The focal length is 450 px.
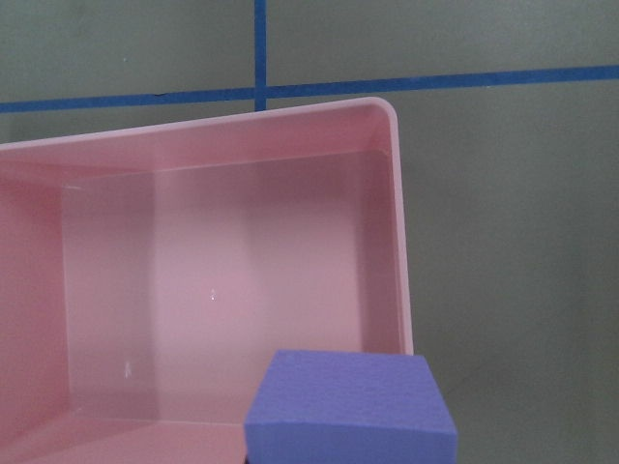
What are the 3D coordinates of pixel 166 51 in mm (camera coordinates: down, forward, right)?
(-156, 389, -124)

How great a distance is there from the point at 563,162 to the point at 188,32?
1.048ft

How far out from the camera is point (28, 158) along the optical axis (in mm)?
331

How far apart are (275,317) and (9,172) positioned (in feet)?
0.79

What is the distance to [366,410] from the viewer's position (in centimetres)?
11.8

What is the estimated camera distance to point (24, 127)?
16.54 inches

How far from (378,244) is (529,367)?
0.472ft

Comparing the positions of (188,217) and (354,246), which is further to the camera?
(188,217)

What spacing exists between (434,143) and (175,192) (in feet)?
0.72

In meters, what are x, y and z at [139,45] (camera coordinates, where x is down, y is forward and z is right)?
(-0.163, 0.394, -0.150)

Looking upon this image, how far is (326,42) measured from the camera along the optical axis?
14.17 inches

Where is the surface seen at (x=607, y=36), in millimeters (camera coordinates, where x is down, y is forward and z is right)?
(-139, 317, 213)

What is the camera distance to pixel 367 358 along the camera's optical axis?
0.464 feet

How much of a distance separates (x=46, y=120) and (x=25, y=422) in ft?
0.87

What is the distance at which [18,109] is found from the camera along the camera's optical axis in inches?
16.60

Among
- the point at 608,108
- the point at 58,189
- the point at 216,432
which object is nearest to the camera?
the point at 608,108

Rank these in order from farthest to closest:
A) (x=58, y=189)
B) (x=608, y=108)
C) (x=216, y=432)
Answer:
(x=58, y=189)
(x=216, y=432)
(x=608, y=108)

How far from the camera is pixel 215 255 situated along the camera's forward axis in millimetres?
378

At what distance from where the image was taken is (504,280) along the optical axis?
334 millimetres

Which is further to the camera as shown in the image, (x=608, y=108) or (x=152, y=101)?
(x=152, y=101)

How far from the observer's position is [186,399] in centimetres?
38.5

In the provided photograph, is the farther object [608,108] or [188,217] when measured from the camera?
[188,217]

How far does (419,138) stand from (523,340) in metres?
0.17
